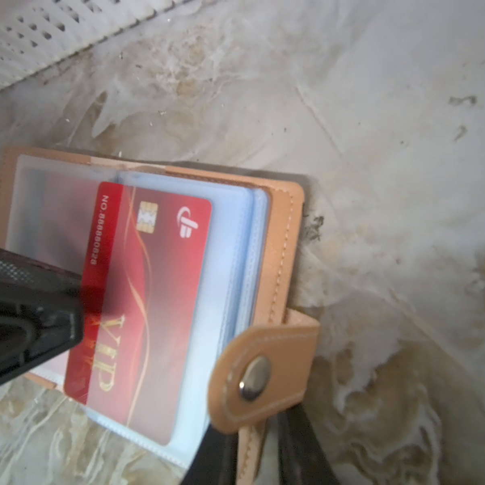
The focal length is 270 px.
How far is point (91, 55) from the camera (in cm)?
13.5
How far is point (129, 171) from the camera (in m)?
0.109
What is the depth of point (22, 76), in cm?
14.6
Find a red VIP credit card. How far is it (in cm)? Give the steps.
Location: (149, 226)
Endpoints: (116, 420), (156, 190)
Size in the image = sqrt((156 - 116)^2 + (420 - 190)^2) = 233 px
Real size: about 8.6 cm
Distance from the camera = focal length * real size / size in the image = 270 * 8.6 / 233 = 10.0 cm
